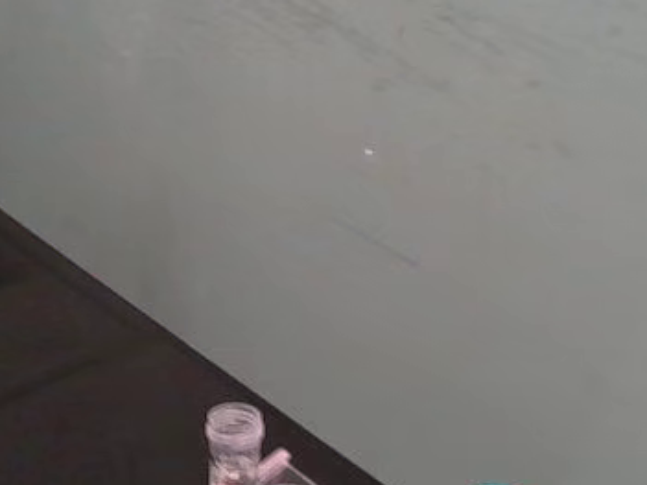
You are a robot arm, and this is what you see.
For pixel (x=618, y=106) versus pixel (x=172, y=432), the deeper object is pixel (x=618, y=106).
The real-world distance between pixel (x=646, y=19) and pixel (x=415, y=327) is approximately 368 mm.
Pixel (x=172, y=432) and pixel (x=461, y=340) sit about 427 mm from each other.
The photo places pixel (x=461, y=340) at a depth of 756 mm.
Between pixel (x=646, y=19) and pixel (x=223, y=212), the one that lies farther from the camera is pixel (x=223, y=212).
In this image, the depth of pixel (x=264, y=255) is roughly 859 mm.
